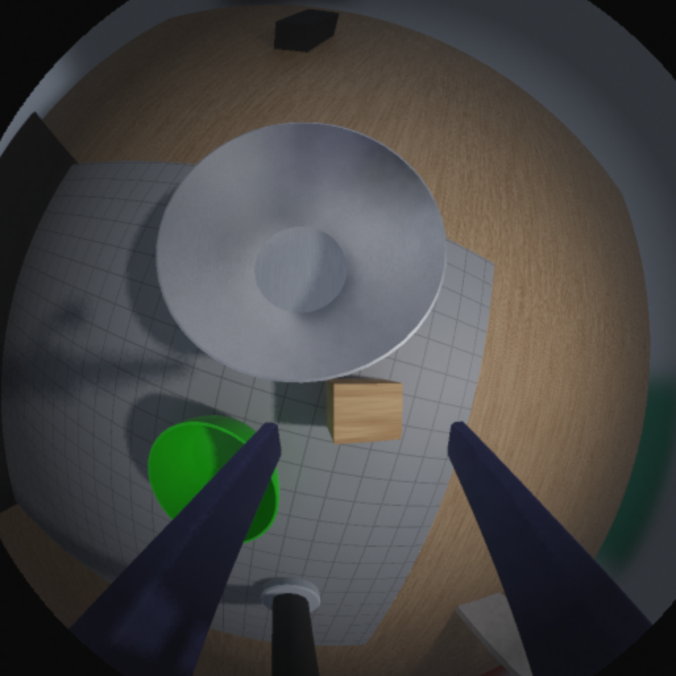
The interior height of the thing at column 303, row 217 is 11 cm.
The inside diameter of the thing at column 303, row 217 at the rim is 24 cm.
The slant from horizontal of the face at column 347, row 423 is 0°.
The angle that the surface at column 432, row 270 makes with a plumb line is 27°.
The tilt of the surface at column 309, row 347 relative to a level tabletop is 59°.
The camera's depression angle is 80°.
